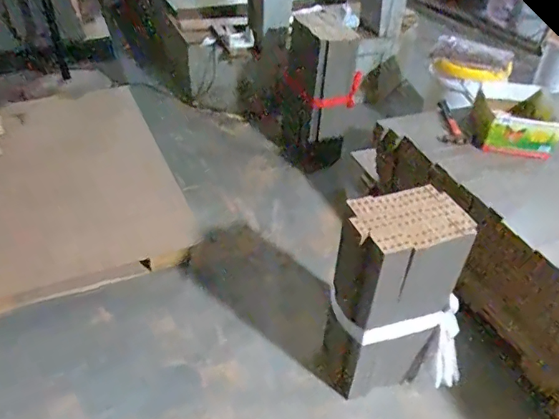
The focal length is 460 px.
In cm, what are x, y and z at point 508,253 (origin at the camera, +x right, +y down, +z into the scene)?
(53.0, 10.1, 107.0)

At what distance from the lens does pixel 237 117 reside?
1.898 meters

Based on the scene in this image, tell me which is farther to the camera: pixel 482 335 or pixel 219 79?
pixel 219 79

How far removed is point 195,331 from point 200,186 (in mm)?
622

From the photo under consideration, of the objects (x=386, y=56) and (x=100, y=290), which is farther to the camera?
(x=386, y=56)

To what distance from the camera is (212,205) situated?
168.5 centimetres

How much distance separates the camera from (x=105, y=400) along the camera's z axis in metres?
1.089

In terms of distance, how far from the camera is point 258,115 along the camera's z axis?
1.910 metres

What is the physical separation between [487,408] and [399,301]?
365 millimetres

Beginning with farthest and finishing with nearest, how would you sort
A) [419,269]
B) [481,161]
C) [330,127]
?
[330,127]
[481,161]
[419,269]

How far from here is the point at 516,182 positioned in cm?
126.7

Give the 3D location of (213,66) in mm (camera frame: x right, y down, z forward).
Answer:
(-284, -617, 1974)

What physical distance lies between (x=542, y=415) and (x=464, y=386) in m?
0.162

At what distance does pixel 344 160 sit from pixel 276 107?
380mm

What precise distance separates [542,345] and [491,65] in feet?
3.632

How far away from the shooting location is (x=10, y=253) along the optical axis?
3.791 ft

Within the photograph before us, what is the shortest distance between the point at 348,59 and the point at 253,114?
49.9 cm

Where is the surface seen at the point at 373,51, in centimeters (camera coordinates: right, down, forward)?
(41.4, -69.9, 203.0)

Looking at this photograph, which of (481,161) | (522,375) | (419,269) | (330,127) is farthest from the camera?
(330,127)

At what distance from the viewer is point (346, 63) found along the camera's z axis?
1.560 meters

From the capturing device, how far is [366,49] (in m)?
2.015

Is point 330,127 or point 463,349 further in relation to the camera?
point 330,127

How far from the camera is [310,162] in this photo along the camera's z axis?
1.763 metres
